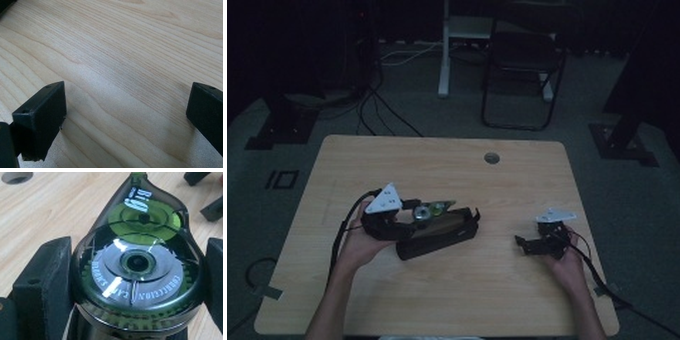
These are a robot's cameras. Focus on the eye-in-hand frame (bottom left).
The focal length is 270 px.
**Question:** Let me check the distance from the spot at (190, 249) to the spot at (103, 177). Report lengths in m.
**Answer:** I get 0.348 m.

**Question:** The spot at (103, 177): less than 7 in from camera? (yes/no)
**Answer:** No

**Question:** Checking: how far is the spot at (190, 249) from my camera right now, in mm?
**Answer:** About 98 mm from the camera.

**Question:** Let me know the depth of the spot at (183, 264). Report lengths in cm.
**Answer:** Maybe 9.4 cm.

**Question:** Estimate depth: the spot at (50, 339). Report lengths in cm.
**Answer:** I'd estimate 7.4 cm.

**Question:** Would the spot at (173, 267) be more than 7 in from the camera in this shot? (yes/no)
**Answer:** No

